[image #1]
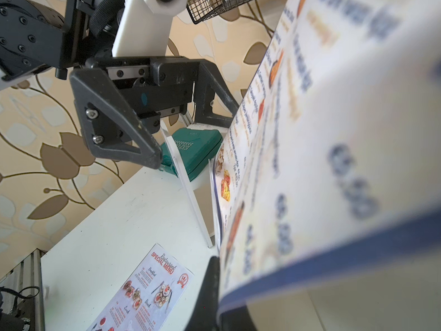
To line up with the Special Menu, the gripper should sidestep left.
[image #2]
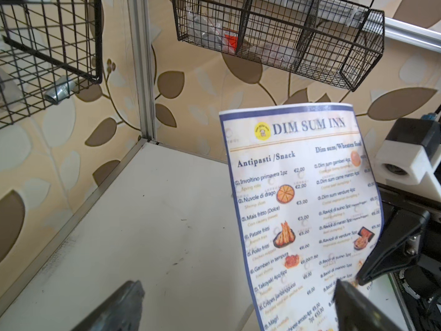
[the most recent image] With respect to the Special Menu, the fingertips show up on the left side of the frame.
